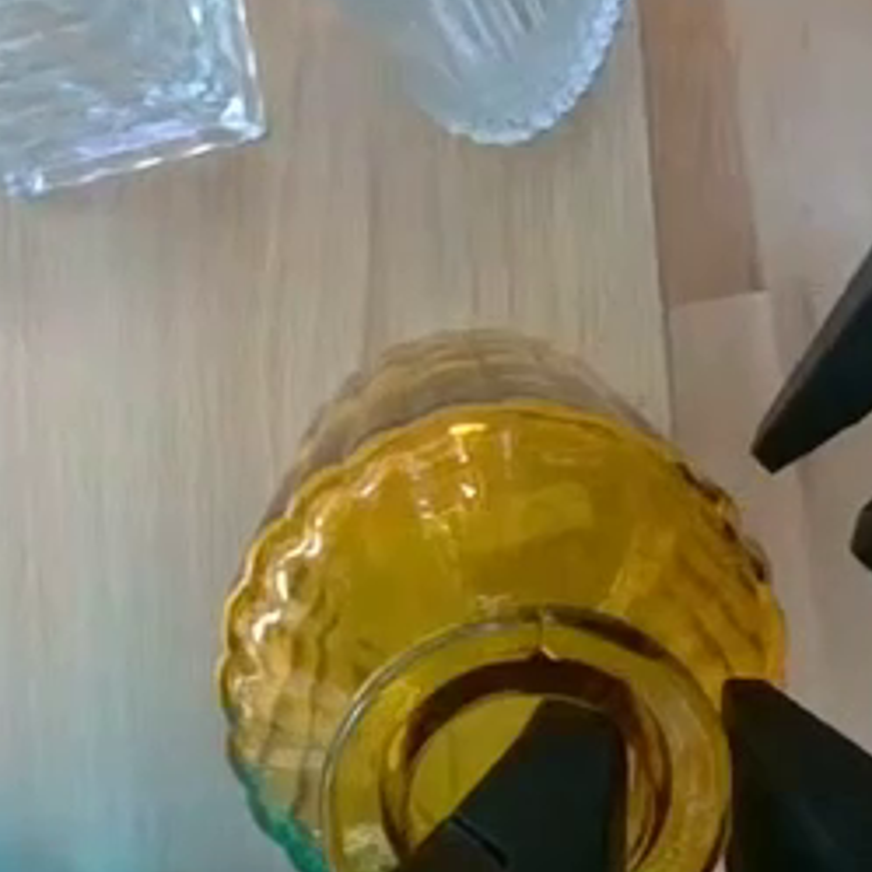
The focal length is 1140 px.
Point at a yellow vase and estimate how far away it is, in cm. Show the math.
Position in the image: (499, 562)
Edge pixels: (250, 550), (716, 715)
Span in the image = sqrt((716 - 250)^2 + (715 - 550)^2) = 494 px
Real span: about 4.6 cm
Depth = focal length * real span / span in the image = 1140 * 4.6 / 494 = 10.6 cm
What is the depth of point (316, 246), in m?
0.201
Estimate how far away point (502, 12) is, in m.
0.168
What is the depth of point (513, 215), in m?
0.196
